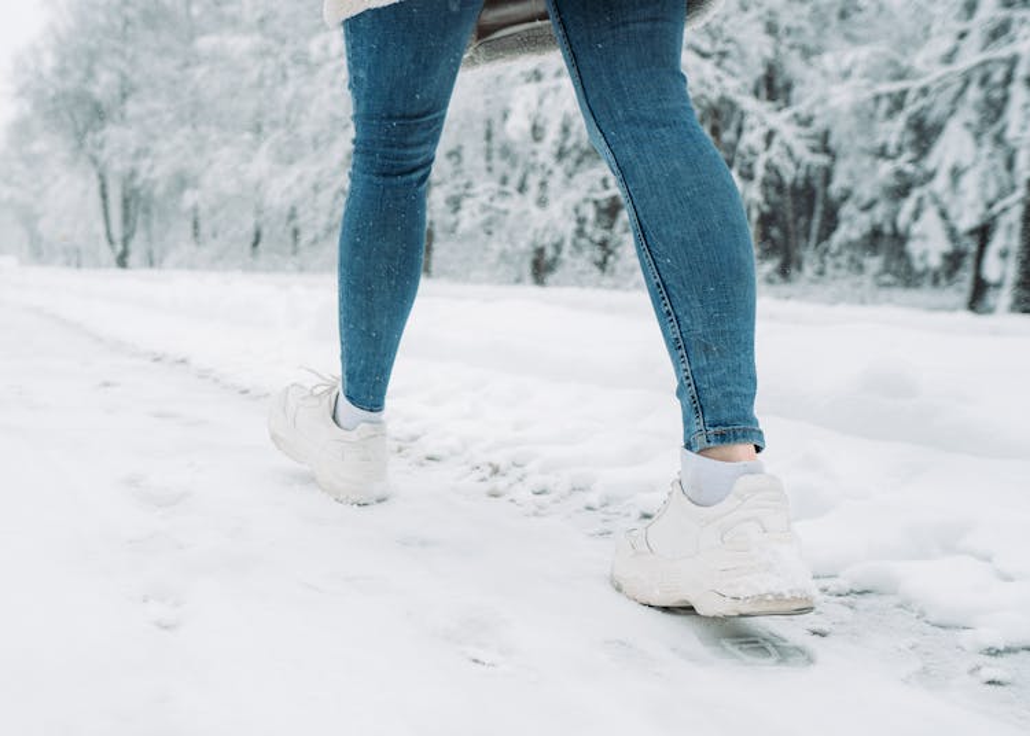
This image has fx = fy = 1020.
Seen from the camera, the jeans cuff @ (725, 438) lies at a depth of 1.181 m.
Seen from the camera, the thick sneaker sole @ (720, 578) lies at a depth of 1.134 m.
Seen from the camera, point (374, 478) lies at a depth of 1.561 m.
